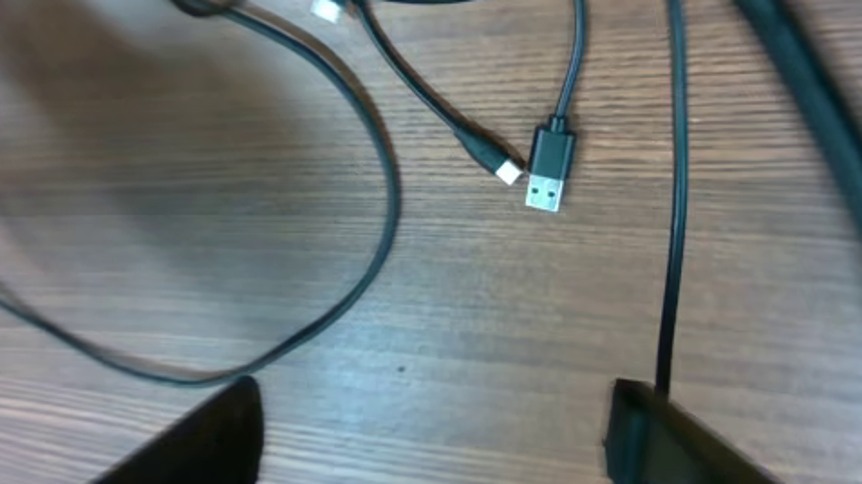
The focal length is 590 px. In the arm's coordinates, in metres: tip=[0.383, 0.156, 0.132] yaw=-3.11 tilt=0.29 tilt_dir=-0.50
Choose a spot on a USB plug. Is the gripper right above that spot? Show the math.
USB plug: pixel (552, 154)
Where the gripper would land: (534, 188)
Error right in the picture: about 0.005 m
Error up in the picture: about 0.014 m
Picture right, in the arm's axes = (cos(yaw), sin(yaw)) = (cos(-3.11), sin(-3.11)) = (-1.000, -0.032)
Picture up, in the arm's axes = (-sin(yaw), cos(yaw)) = (0.032, -1.000)
Move = error right * picture right + error up * picture up = 0.005 * (-1.000, -0.032) + 0.014 * (0.032, -1.000) = (-0.005, -0.014) m
Target = tip + move = (0.383, 0.156) + (-0.005, -0.014) = (0.378, 0.142) m
Length of the move = sqrt((-0.005)^2 + (-0.014)^2) = 0.015 m
Lined up (within 0.02 m)? 0.015 < 0.02, so yes
